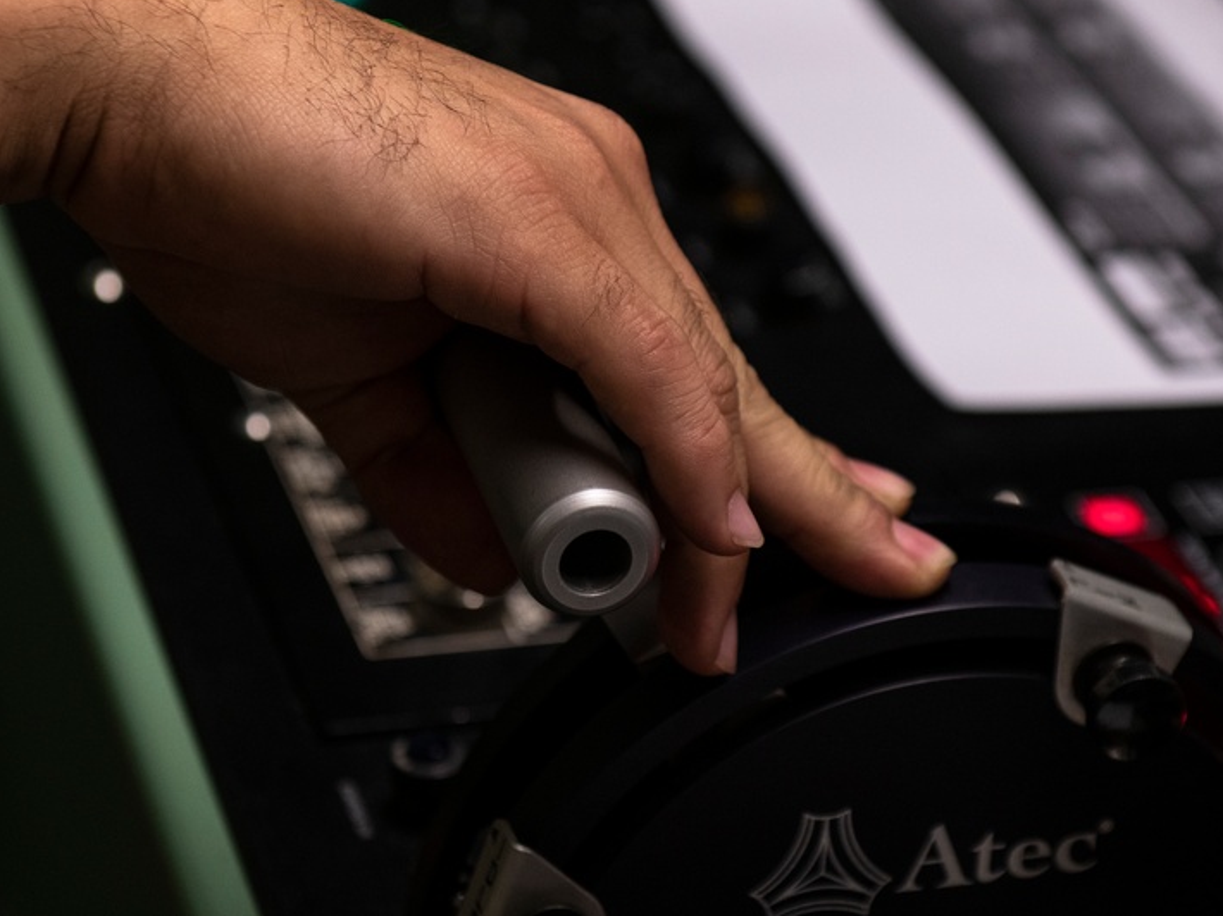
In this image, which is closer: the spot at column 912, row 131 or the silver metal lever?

The silver metal lever

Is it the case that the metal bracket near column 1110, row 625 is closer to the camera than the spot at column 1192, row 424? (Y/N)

Y

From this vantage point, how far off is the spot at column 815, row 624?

~0.673 m

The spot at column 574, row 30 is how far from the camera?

~1.081 m

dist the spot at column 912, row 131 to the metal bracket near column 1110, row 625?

~0.420 m

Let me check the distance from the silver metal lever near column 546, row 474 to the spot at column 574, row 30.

~0.463 m

